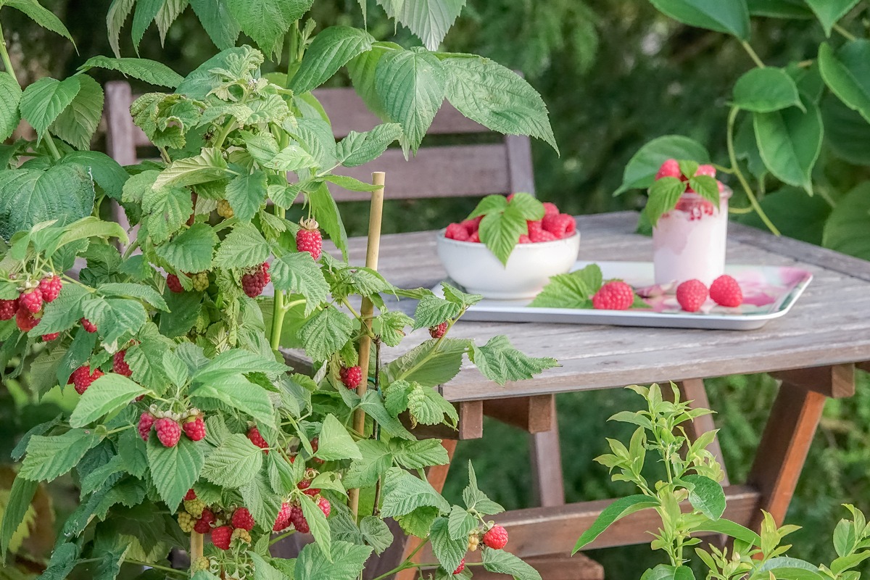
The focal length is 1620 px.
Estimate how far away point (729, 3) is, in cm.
181.1
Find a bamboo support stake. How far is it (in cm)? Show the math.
Location: (369, 309)
Edge pixels: (353, 515), (379, 171)
Span in pixels = sqrt((379 - 353)^2 + (515 - 171)^2) = 345 px
Actual span ≈ 24.0 cm
Distance from the camera = focal length * actual span / span in pixels = 1620 * 24.0 / 345 = 112.7 cm
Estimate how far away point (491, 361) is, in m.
1.08
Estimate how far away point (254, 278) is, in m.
1.04
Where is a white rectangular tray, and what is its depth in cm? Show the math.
Location: (666, 309)
Edge pixels: (462, 317), (802, 291)
Span in pixels = sqrt((802 - 462)^2 + (317 - 291)^2) = 341 px
Actual span ≈ 27.9 cm
Distance from the camera = focal length * actual span / span in pixels = 1620 * 27.9 / 341 = 132.5 cm
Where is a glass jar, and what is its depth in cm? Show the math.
Location: (691, 240)
Edge pixels: (668, 283), (723, 186)
Span in pixels = sqrt((723 - 668)^2 + (283 - 186)^2) = 112 px
Actual span ≈ 9.7 cm
Distance from the camera = focal length * actual span / span in pixels = 1620 * 9.7 / 112 = 140.3 cm
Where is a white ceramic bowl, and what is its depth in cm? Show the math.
Location: (509, 275)
Edge pixels: (444, 268), (573, 264)
Span in pixels = sqrt((573 - 444)^2 + (268 - 264)^2) = 129 px
Actual span ≈ 10.9 cm
Distance from the camera = focal length * actual span / span in pixels = 1620 * 10.9 / 129 = 136.9 cm
